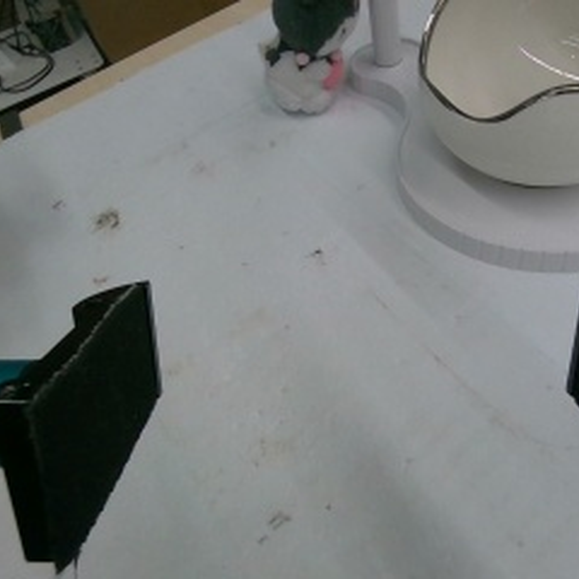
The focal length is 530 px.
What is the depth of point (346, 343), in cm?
25.9
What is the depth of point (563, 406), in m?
0.220
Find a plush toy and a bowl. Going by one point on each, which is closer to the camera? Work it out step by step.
Plush toy: pixel (302, 56), depth ≈ 34.9 cm
Bowl: pixel (548, 54), depth ≈ 29.7 cm
Depths: 29.7 < 34.9
Closer: bowl
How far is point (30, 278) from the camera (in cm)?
33.8
